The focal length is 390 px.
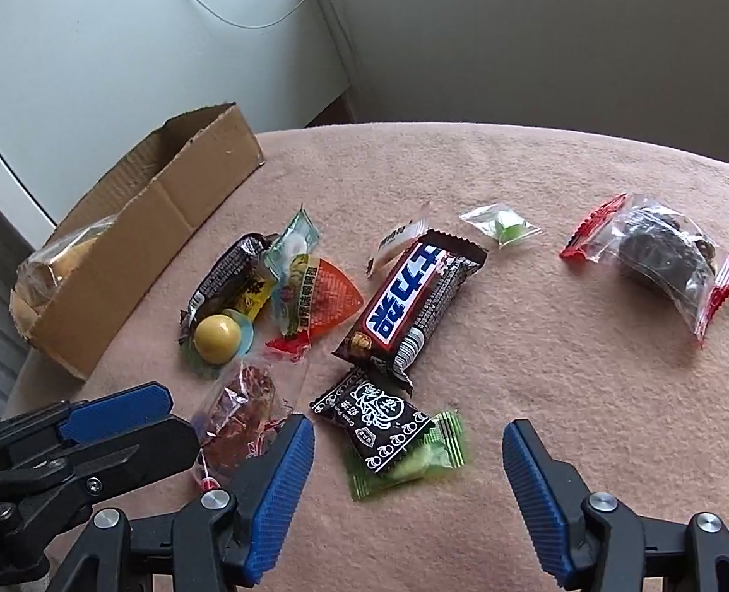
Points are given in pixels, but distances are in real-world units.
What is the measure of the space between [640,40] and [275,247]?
62.7cm

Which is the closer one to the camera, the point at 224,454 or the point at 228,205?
the point at 224,454

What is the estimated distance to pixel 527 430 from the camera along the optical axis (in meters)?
0.100

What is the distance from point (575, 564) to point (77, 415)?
0.192m

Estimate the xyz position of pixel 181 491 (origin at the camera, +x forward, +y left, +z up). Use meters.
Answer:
(0.154, 0.091, -0.091)

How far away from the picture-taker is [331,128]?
0.331 metres

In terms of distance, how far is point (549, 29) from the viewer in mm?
466

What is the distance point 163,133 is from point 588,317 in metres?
0.456

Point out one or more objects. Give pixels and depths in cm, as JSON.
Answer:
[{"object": "blue-labelled chocolate bar", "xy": [418, 306], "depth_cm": 15.6}, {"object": "pink-clothed desk", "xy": [623, 463], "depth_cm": 10.5}]

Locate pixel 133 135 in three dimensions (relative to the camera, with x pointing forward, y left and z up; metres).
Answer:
(0.421, 0.312, 0.217)

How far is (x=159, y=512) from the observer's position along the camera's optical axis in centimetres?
15.0

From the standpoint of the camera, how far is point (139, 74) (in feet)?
1.299

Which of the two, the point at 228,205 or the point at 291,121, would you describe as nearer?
the point at 228,205

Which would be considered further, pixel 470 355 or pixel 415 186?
pixel 415 186

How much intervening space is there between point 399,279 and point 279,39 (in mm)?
639

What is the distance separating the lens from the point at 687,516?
82mm

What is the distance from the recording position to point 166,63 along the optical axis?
1.392 feet

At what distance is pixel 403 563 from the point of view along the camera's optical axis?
0.110 metres
